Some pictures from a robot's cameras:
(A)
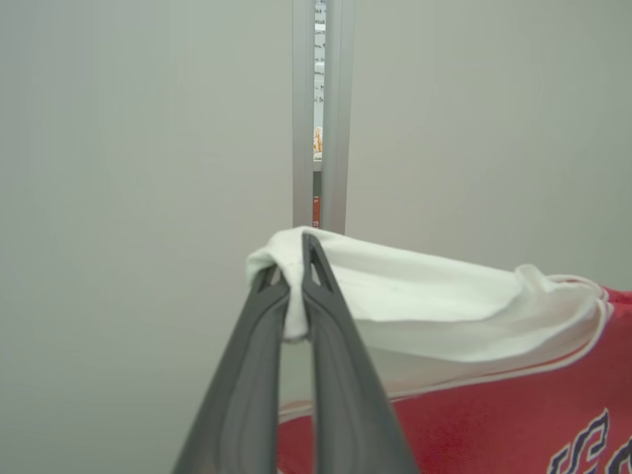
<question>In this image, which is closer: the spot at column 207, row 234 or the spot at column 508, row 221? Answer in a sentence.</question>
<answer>The nearer one is the spot at column 207, row 234.</answer>
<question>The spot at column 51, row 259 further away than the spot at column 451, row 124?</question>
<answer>No.</answer>
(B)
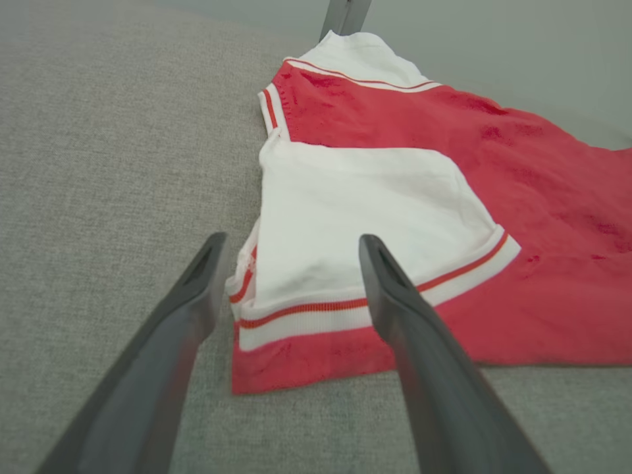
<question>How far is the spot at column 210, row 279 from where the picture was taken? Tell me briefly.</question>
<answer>Roughly 3.2 inches.</answer>
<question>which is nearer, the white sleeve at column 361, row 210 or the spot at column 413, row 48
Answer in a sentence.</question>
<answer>The white sleeve at column 361, row 210 is nearer the lens.</answer>
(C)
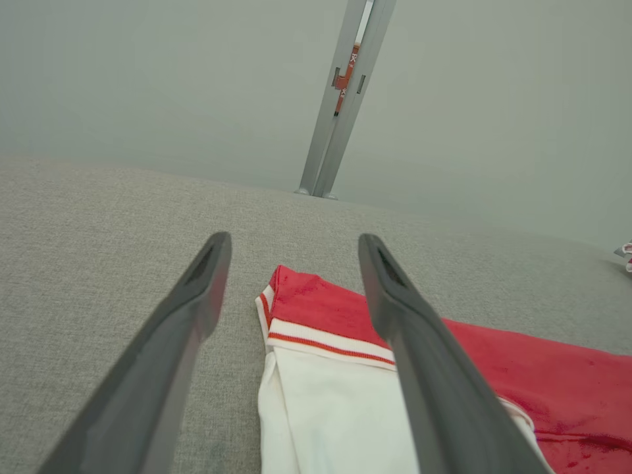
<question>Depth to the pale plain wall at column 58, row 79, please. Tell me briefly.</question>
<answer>Roughly 20.9 inches.</answer>
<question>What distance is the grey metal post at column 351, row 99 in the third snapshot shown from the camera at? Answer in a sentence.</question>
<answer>Its depth is about 25.3 inches.</answer>
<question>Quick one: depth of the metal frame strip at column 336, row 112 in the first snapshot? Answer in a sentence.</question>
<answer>I'd say 17.1 inches.</answer>
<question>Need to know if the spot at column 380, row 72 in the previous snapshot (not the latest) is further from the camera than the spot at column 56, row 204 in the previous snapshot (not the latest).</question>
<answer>Yes.</answer>
